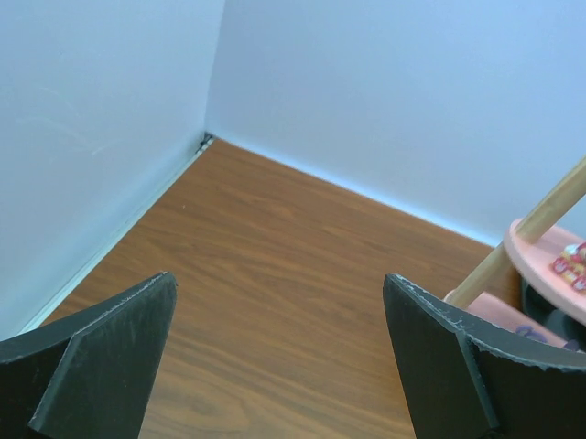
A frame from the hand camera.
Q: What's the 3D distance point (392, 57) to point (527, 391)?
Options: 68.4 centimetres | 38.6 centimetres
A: 68.4 centimetres
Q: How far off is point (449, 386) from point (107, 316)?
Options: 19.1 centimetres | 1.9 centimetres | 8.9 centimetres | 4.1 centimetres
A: 8.9 centimetres
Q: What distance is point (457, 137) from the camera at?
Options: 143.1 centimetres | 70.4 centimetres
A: 70.4 centimetres
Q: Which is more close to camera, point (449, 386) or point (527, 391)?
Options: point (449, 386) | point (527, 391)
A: point (527, 391)
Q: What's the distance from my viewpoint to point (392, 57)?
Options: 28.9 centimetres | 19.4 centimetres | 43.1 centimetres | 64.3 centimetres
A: 64.3 centimetres
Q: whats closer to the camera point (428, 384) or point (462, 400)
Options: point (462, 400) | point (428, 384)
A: point (462, 400)
